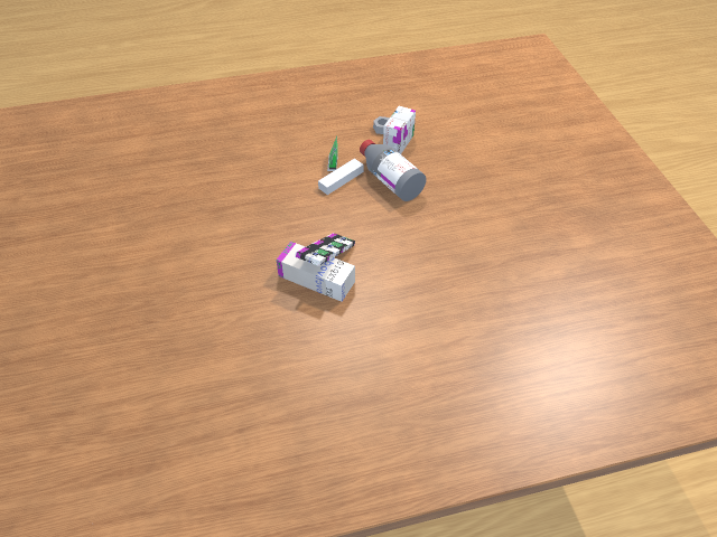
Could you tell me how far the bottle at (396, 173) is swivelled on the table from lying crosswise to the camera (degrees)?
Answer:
54
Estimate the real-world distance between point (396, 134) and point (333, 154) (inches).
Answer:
5
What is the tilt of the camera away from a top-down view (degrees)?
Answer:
41
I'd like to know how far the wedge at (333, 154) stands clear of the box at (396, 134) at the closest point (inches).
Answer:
3
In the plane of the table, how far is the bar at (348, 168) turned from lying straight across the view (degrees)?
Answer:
44
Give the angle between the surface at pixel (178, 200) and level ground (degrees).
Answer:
0
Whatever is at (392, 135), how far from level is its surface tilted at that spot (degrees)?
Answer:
90
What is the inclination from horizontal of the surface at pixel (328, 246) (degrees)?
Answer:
30
